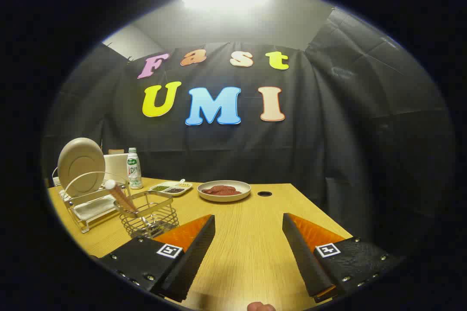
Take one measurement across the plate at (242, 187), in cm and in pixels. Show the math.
Actual span ≈ 20.1 cm
Edges: (197, 191), (250, 191)
Span in the image = 250 − 197 = 53 px
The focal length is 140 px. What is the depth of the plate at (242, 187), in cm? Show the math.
Depth = focal length × actual span / span in the image = 140 × 20.1 / 53 = 53.1 cm
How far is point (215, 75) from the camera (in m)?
0.795
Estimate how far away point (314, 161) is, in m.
0.847
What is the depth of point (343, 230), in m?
0.210
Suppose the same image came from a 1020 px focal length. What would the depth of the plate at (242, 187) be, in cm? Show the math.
Depth = focal length × actual span / span in the image = 1020 × 20.1 / 53 = 386.8 cm
